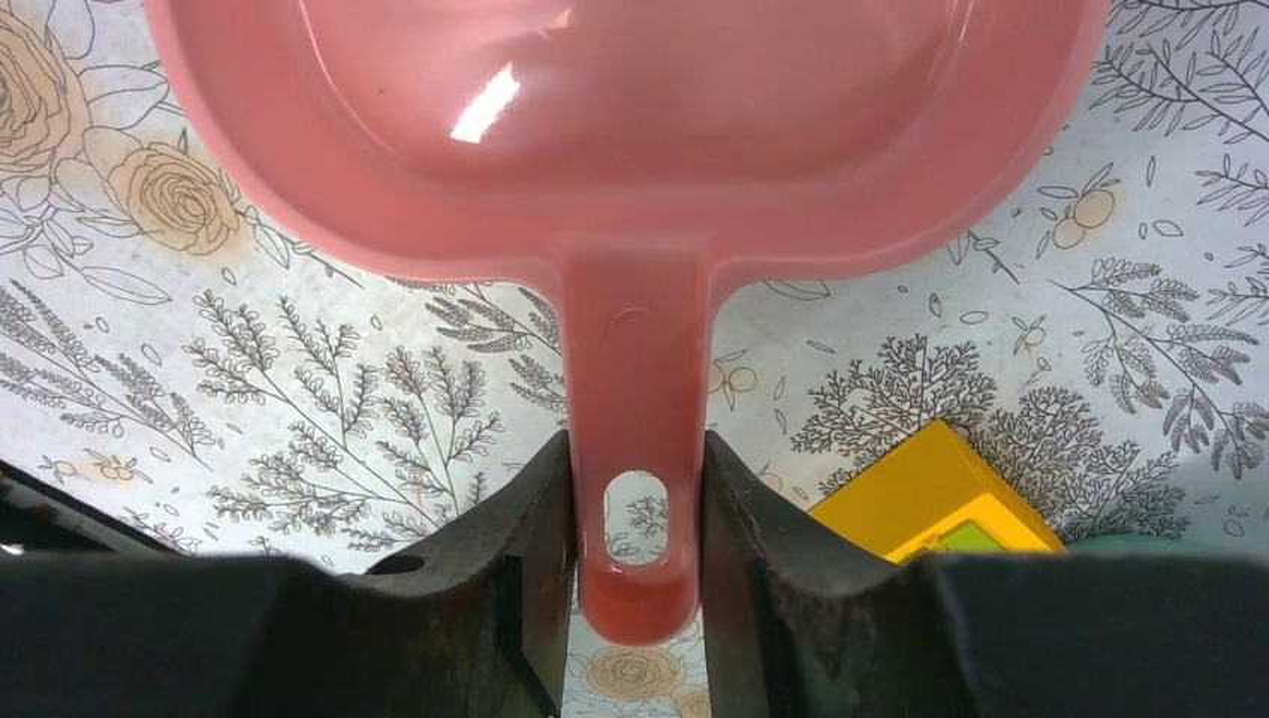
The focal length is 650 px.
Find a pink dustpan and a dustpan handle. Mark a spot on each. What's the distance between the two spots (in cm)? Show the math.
Pink dustpan: pixel (636, 156), depth ~ 12.9 cm
Dustpan handle: pixel (636, 313), depth ~ 11.0 cm
Difference across the image ~ 3.3 cm
Depth difference = 12.9 - 11.0 = 1.9 cm
Total distance = sqrt(difference across the image**2 + depth difference**2) = sqrt(3.3**2 + 1.9**2) = 3.8 cm
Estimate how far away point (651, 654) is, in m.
0.253
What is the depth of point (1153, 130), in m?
0.151
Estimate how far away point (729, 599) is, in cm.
7.7
